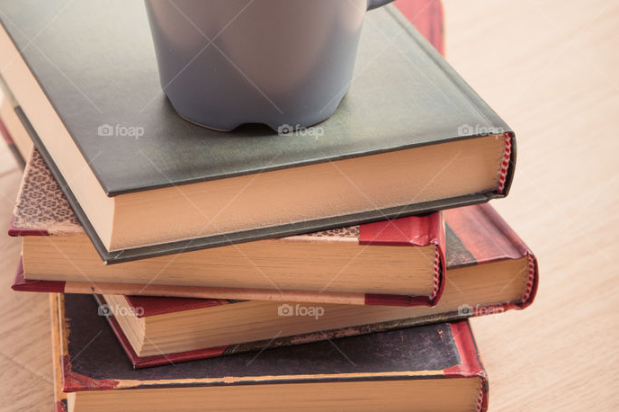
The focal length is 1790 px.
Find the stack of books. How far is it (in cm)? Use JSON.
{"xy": [244, 221], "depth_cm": 56.9}
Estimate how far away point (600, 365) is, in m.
0.608
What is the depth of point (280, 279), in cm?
58.0
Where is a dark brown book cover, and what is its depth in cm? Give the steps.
Location: (275, 364)
Edges: (55, 367), (487, 378)
Apparent size = √((487 − 55)² + (378 − 367)²) = 432 px
Actual size ≈ 14.1 cm
Depth = focal length × actual size ÷ apparent size = 1790 × 14.1 ÷ 432 = 58.4 cm
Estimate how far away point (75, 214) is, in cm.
57.4
